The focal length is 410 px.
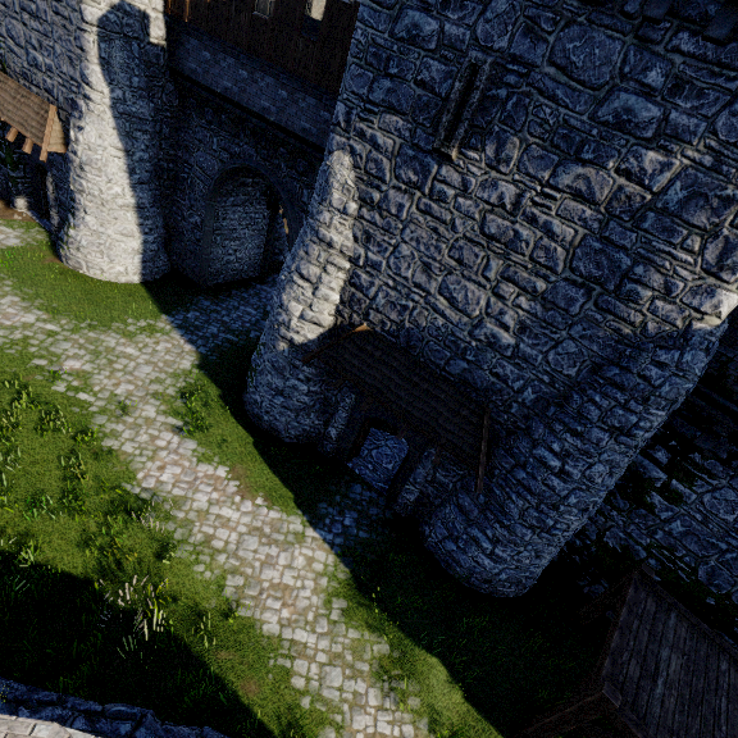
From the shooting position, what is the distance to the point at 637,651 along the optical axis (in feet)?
27.5

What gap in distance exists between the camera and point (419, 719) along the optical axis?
29.6 ft

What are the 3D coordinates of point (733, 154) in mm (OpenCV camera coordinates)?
(6120, -3588, 6787)

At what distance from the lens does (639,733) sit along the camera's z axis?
23.1 feet

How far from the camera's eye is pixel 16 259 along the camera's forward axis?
17811mm

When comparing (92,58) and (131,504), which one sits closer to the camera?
(131,504)

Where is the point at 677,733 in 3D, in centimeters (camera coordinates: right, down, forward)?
(581, 687, 728)

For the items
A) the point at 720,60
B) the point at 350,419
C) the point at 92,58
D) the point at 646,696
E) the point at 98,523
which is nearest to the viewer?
the point at 720,60

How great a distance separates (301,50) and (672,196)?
11.6 meters

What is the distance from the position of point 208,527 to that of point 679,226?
12.9 meters

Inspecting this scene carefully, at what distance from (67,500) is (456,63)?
1376cm

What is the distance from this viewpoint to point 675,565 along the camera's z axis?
10.9 m

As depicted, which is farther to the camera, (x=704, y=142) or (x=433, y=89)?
(x=433, y=89)

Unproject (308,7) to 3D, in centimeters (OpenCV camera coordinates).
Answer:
(-240, -1450, 1710)

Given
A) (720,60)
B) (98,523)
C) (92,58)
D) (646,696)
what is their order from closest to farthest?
(720,60)
(646,696)
(98,523)
(92,58)

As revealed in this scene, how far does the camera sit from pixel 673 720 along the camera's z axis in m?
7.46

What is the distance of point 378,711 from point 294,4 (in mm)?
19124

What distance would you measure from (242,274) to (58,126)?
900 centimetres

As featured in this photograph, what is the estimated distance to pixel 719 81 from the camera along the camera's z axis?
21.7 feet

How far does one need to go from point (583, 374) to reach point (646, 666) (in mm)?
6255

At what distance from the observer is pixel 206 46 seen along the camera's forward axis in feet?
50.0

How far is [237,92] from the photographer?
15.2 metres

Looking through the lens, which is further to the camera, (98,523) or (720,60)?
(98,523)
